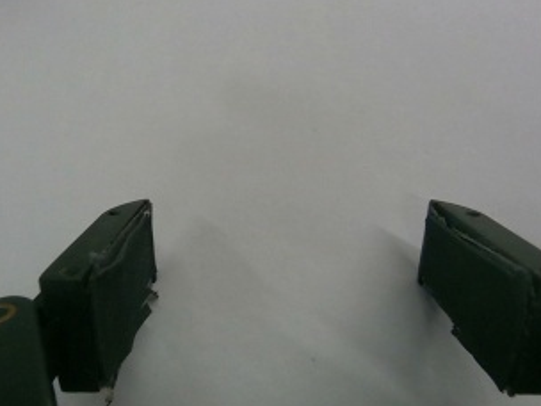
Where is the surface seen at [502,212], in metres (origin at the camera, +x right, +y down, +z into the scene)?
(0.069, 0.003, 0.117)

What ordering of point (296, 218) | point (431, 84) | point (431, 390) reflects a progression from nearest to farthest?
point (431, 390), point (296, 218), point (431, 84)

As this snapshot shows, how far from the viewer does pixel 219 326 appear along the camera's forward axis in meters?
0.097

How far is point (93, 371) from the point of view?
0.060 metres

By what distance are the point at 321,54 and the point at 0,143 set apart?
0.118 m

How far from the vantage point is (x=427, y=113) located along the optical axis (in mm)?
136

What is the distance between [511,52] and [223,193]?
0.418ft

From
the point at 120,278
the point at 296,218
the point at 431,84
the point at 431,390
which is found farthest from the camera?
the point at 431,84

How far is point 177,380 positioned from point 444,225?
0.230ft

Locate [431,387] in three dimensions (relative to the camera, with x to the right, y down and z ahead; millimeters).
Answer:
(38, 44, 93)

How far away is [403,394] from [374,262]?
33 mm

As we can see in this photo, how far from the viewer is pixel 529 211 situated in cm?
11.8

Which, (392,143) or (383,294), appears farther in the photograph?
(392,143)

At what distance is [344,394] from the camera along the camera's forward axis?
9.1 centimetres

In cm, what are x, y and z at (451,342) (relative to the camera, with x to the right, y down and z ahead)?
(4.5, 3.5, 9.8)

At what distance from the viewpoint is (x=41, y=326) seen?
0.187 feet

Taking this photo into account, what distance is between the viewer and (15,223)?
0.109 metres

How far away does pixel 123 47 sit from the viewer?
14.8cm

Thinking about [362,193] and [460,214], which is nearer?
[460,214]

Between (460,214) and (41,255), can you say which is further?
(41,255)

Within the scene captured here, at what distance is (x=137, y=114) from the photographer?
131 mm

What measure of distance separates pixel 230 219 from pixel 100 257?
0.054 metres

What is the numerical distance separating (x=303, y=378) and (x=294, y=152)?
0.067 m
